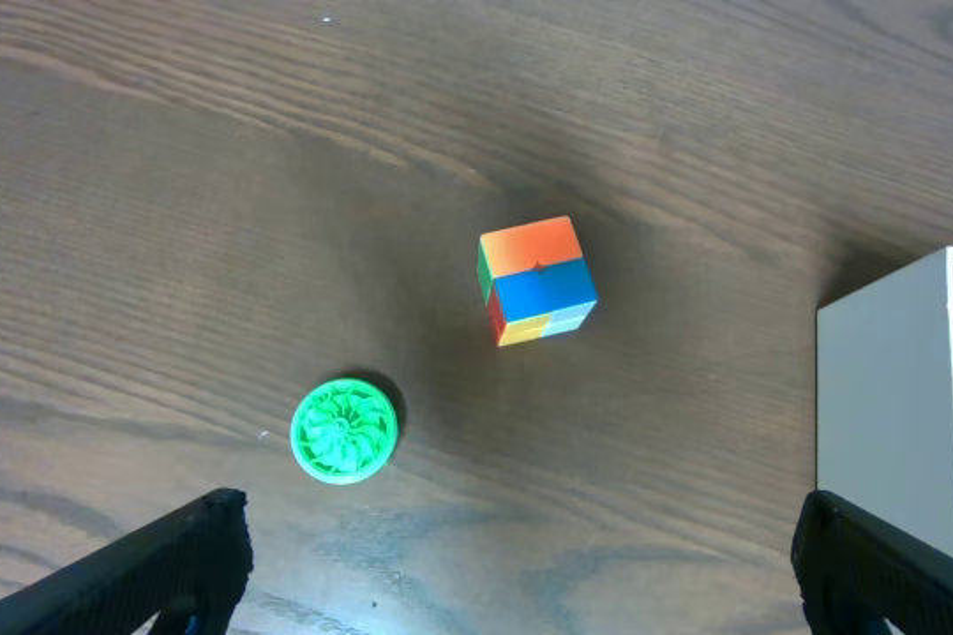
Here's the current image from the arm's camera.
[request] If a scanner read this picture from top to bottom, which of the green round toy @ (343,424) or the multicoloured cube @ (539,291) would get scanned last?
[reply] the green round toy
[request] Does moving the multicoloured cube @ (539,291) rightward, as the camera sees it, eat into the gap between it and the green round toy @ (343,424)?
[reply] no
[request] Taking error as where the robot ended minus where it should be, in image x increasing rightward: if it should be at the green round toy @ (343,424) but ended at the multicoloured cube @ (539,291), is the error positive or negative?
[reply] positive
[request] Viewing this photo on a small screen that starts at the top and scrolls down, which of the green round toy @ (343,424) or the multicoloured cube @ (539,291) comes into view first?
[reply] the multicoloured cube
